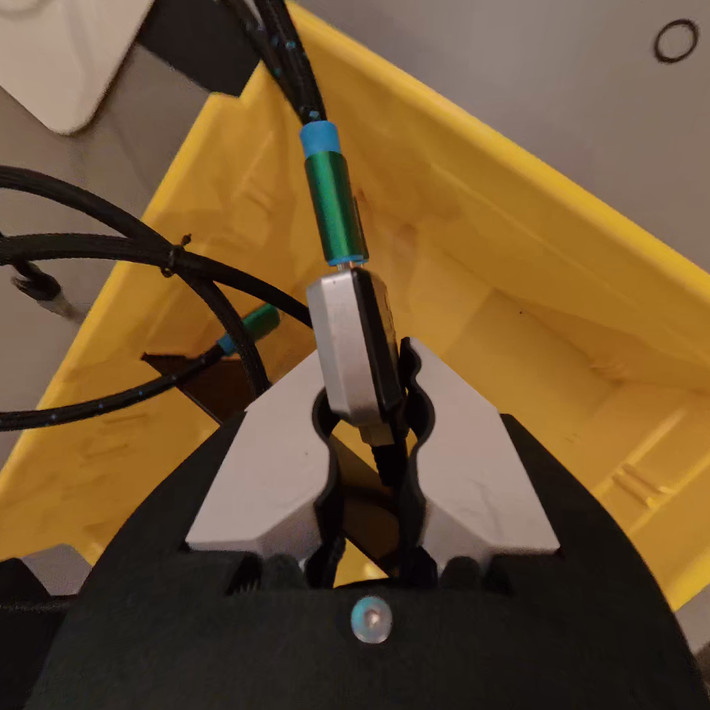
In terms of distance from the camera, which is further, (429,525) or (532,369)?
(532,369)

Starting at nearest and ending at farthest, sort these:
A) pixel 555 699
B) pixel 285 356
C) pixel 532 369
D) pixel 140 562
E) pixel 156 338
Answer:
pixel 555 699
pixel 140 562
pixel 156 338
pixel 532 369
pixel 285 356

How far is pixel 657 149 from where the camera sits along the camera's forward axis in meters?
0.179

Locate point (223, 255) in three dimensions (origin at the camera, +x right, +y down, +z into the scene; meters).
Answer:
(-0.060, -0.044, 0.167)

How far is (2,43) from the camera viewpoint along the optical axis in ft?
0.938

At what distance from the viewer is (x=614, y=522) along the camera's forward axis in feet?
0.205

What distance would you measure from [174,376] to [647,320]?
186 mm

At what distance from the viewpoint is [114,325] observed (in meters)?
0.147

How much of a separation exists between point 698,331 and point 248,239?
177 mm

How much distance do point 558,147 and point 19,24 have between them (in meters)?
0.382

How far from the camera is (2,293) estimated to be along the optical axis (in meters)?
0.299

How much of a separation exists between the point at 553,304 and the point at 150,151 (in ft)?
0.916

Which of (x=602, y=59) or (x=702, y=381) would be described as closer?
(x=702, y=381)

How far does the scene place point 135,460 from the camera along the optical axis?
21.1 centimetres

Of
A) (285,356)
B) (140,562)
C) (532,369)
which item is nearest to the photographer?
(140,562)

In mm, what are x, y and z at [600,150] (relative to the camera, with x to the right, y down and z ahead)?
(129, -106, 186)

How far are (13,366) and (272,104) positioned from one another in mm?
311

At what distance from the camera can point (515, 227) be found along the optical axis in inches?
5.12

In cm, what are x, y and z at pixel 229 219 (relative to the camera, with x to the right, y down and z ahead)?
(-5.4, -5.7, 15.9)

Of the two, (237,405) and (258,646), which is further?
(237,405)

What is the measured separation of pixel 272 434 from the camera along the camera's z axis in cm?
8.7

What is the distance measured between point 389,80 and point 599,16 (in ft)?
0.534

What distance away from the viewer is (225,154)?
0.463ft
